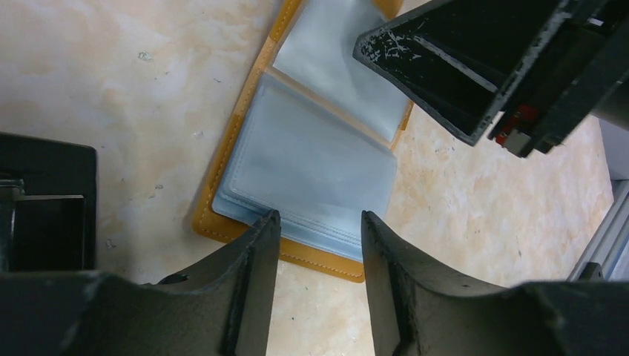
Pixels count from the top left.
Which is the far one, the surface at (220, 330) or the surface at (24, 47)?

the surface at (24, 47)

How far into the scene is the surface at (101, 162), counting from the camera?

roughly 124 mm

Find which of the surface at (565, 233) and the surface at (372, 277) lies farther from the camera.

the surface at (565, 233)

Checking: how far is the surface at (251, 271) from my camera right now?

roughly 85 mm

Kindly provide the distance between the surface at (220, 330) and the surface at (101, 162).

roughly 97 mm

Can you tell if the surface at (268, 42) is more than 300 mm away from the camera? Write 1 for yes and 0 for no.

0

